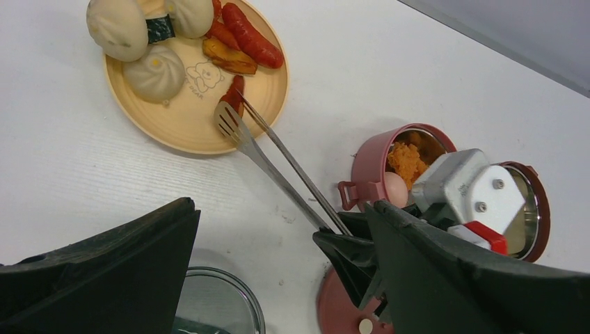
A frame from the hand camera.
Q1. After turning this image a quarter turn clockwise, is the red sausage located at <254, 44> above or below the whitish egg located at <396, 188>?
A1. Above

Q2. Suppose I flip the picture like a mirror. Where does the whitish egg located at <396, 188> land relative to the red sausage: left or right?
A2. Left

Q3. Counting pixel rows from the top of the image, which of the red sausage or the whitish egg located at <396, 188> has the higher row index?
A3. The whitish egg

